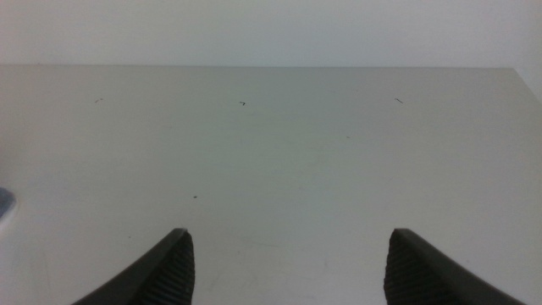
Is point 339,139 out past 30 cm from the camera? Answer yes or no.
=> Yes
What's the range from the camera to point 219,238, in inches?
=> Around 12.5 in
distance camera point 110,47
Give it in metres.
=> Around 0.678 m
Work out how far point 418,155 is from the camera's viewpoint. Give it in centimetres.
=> Around 39.2 cm
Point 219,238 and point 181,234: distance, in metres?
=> Around 0.213 m
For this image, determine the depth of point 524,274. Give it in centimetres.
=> Around 26.4 cm
